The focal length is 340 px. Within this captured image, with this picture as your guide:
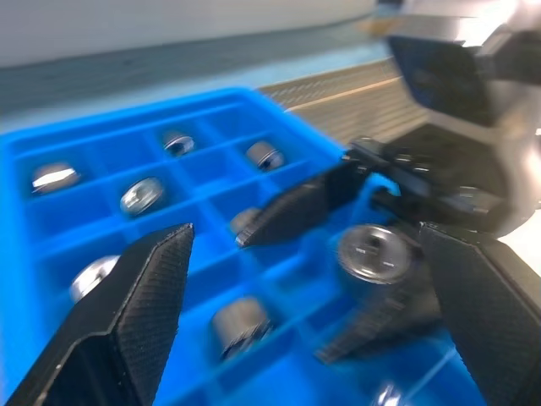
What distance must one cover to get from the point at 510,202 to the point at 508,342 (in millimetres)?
92

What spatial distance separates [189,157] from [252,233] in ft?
0.39

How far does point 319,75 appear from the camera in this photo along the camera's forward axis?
1.483 ft

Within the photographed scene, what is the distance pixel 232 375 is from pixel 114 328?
0.398ft

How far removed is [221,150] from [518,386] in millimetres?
261

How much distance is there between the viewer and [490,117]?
125 millimetres

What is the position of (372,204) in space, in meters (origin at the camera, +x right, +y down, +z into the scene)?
(0.054, -0.001, 0.176)

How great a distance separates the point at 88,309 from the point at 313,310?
0.440ft

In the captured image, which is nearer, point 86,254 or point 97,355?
point 97,355

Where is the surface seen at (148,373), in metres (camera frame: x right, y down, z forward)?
(-0.025, 0.034, 0.067)

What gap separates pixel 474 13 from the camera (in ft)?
0.36

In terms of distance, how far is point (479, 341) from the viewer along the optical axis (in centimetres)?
7.2

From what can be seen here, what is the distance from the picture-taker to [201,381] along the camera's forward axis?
0.498ft

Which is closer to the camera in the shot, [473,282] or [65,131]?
[473,282]

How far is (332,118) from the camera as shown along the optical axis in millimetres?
440

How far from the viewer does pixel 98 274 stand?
0.19 meters

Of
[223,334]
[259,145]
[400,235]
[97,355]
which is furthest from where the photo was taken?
[259,145]

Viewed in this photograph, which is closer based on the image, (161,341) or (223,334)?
(161,341)

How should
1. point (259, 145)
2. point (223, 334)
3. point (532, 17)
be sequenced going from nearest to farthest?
point (532, 17), point (223, 334), point (259, 145)

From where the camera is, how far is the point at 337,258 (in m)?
0.15

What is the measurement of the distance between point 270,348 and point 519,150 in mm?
145

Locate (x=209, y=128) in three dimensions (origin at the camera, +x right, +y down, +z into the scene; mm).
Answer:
(-58, -74, 317)

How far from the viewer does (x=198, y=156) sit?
28.4 centimetres
